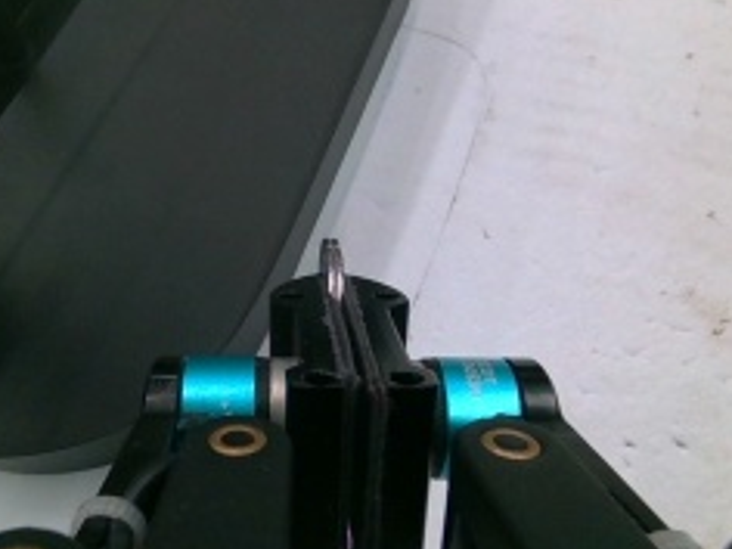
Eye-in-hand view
I want to know how far pixel (187, 88) is from the camera. I need it in cm. Digits only. 25.3
How far from the camera would you say pixel (119, 293) is, in cm? Digits only. 21.4
Tell me if pixel (342, 187) is farther away than pixel (79, 345). yes
Of pixel (448, 69) and pixel (721, 383), is the latter farther from the camera? no
How far does pixel (327, 203) lie from the point of view of this shot, in cm? Digits only. 23.4
What is the distance between pixel (187, 88) and pixel (119, 293), measured point to point, in cm? Digits only. 8.8
How long would a straight line from pixel (721, 383) to pixel (79, 345) be, in cm? Digits only. 19.6
